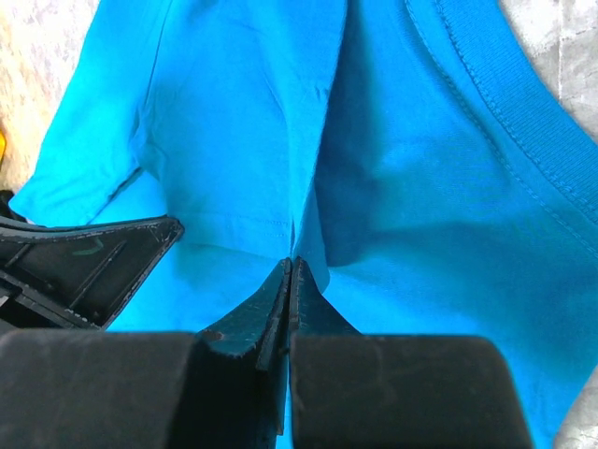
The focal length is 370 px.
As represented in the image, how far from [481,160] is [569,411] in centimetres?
9.7

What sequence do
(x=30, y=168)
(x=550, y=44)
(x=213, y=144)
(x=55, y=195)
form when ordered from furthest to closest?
(x=30, y=168) > (x=55, y=195) > (x=213, y=144) > (x=550, y=44)

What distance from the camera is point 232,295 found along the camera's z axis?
0.25 meters

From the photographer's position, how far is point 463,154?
0.403ft

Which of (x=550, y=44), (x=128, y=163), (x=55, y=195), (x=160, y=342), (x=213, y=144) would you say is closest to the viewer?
(x=160, y=342)

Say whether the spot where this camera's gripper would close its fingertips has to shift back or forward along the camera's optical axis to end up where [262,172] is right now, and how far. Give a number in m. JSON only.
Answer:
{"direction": "forward", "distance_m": 0.039}

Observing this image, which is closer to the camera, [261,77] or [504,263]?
[504,263]

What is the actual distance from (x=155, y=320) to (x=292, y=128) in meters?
0.28

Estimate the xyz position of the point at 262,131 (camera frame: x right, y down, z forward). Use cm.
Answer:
(-2.1, -4.4, 17.8)

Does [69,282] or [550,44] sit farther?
[69,282]

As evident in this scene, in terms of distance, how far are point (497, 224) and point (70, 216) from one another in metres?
0.43

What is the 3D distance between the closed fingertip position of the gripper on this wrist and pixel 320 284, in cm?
3.3

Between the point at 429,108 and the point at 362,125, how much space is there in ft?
0.09

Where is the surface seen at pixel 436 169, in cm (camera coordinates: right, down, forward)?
(4.6, -1.9, 13.0)

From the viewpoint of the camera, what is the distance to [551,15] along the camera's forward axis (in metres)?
0.10

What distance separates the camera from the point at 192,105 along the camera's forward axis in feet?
0.68

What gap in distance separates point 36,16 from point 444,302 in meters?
0.39

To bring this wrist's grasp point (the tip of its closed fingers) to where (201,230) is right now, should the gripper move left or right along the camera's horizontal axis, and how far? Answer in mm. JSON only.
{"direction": "left", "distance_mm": 63}

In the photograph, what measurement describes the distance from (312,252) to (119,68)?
0.19 metres

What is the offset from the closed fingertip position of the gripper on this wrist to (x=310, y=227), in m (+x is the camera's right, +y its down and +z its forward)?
(0.007, -0.016, 0.019)

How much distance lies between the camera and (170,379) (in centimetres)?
3.1

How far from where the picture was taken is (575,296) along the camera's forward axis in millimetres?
117

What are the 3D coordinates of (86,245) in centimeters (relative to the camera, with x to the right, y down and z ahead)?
(-13.3, 1.4, 22.0)

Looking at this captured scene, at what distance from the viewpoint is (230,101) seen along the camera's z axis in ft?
0.61

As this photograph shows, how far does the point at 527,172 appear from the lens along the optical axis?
114 mm

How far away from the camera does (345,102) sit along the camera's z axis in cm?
14.4
